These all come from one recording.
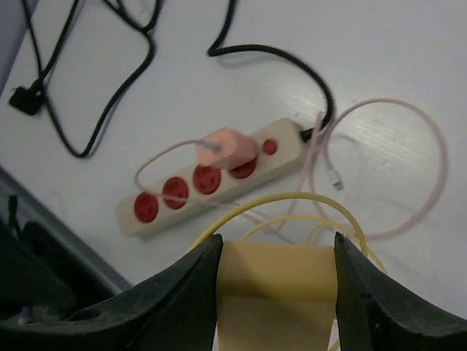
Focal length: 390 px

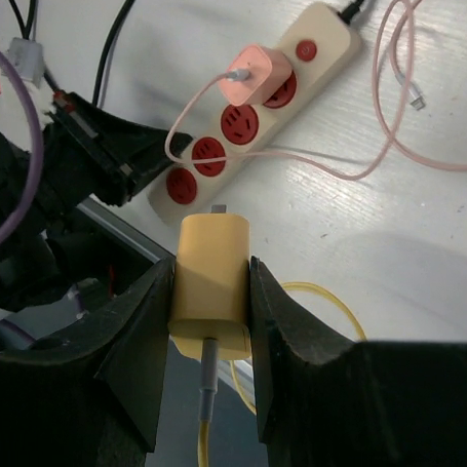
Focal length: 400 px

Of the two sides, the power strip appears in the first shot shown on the left.
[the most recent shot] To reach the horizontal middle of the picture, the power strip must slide left.
